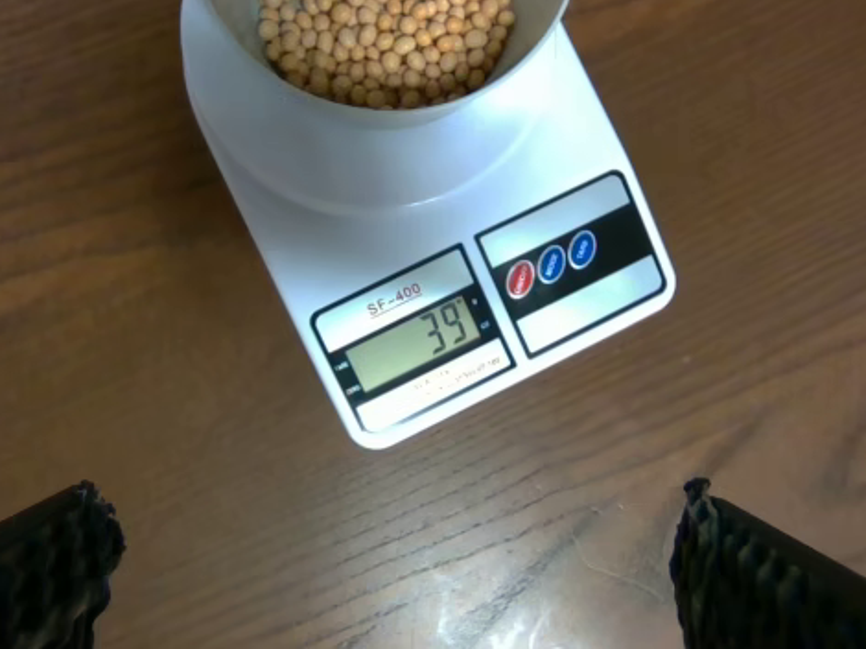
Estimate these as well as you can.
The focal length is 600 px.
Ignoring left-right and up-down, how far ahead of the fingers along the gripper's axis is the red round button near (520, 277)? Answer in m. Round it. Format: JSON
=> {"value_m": 0.16}
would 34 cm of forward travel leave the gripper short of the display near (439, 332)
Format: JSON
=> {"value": false}
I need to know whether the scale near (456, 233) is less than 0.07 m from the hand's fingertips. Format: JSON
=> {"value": false}
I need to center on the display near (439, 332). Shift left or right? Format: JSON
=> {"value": "right"}
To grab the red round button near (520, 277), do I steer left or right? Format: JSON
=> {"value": "right"}
